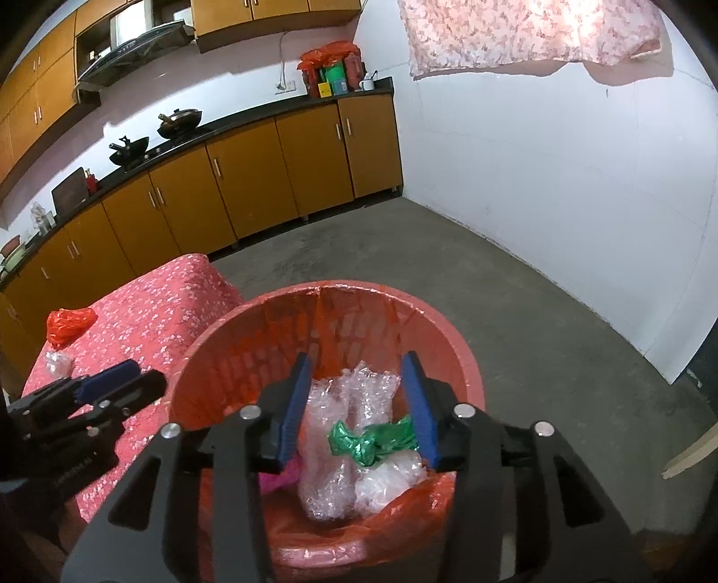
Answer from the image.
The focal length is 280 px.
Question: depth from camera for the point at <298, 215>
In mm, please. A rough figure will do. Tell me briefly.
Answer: About 1641 mm from the camera.

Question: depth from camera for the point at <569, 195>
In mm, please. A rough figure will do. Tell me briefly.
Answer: About 710 mm from the camera.

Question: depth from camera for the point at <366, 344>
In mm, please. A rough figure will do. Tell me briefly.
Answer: About 327 mm from the camera.

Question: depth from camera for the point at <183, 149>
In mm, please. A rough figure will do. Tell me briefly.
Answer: About 1142 mm from the camera.

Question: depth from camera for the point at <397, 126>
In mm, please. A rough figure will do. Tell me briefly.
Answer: About 1533 mm from the camera.

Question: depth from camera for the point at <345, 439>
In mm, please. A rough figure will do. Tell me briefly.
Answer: About 248 mm from the camera.

